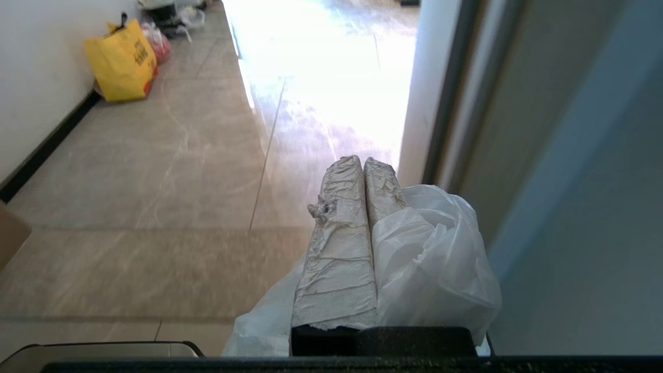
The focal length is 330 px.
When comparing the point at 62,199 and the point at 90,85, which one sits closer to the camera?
the point at 62,199

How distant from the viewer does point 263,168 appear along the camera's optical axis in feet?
3.582

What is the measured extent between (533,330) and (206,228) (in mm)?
791

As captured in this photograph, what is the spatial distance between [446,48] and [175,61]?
1601 millimetres

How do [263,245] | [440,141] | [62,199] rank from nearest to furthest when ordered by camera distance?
[440,141] < [263,245] < [62,199]

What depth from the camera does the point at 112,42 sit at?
1.245m

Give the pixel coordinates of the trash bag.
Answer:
(435, 259)

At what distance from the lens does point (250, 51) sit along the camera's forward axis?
5.508ft

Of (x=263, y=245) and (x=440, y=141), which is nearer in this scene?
(x=440, y=141)

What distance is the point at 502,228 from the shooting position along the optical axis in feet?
1.591

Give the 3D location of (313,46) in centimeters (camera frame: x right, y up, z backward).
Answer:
(-8.7, 70.8, -168.2)

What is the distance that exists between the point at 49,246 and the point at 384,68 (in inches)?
53.66

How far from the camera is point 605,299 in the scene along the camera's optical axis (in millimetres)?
361

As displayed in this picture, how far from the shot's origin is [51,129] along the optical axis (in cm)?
120.7

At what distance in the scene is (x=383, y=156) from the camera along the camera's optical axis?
3.745 feet

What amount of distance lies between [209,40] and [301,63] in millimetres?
592

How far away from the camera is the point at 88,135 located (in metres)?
1.245

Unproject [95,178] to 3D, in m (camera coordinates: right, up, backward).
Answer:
(-0.765, 0.028, -1.089)
